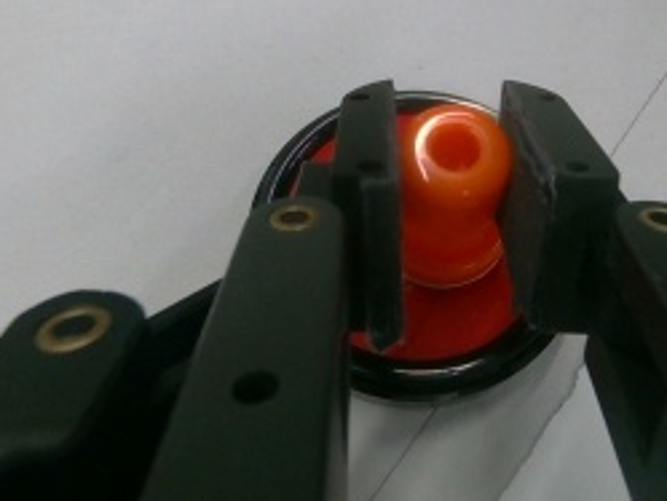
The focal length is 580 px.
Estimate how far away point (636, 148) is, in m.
0.143
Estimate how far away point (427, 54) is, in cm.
15.6
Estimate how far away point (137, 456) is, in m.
0.057
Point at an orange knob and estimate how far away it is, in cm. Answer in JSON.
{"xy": [451, 140], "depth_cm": 9.7}
